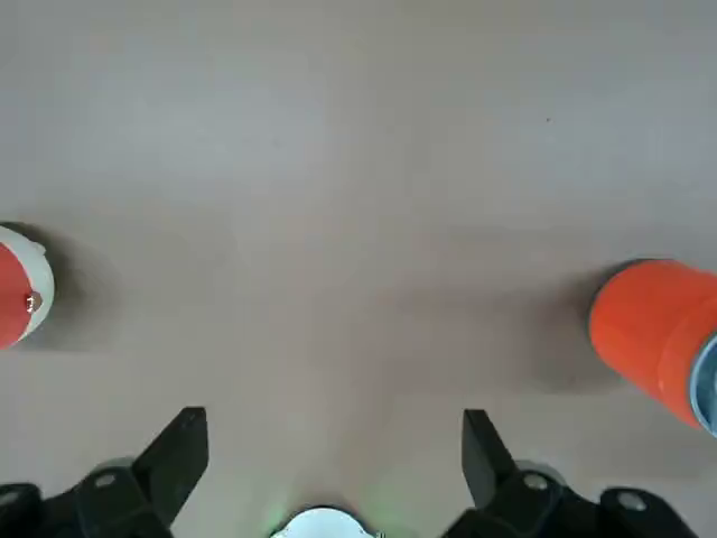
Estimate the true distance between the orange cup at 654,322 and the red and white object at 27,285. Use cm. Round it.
Estimated: 80cm.
